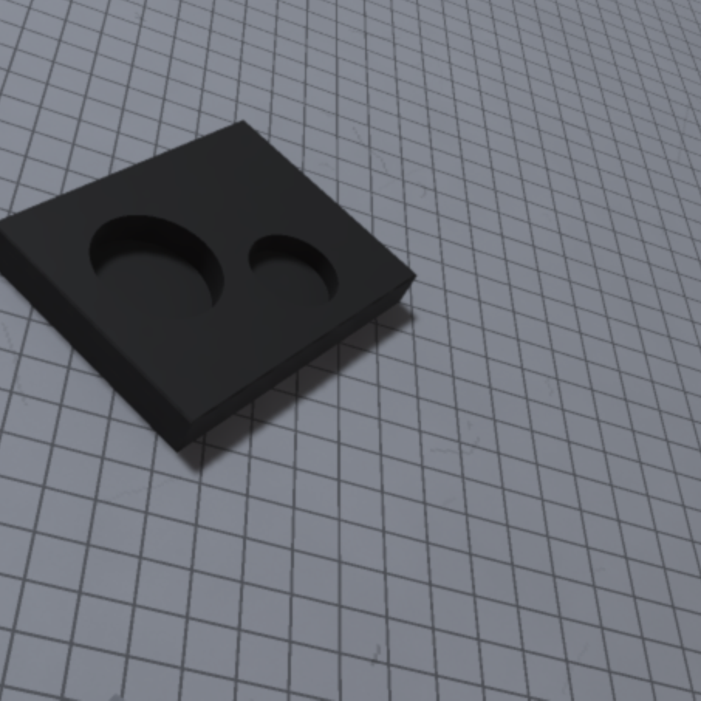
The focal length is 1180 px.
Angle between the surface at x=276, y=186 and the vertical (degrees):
90
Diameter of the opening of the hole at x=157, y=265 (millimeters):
34
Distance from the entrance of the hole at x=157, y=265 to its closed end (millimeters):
9
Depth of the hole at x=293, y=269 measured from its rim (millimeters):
6
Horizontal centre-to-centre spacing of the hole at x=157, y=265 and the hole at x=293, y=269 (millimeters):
38
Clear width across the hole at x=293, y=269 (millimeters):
25
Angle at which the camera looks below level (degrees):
41
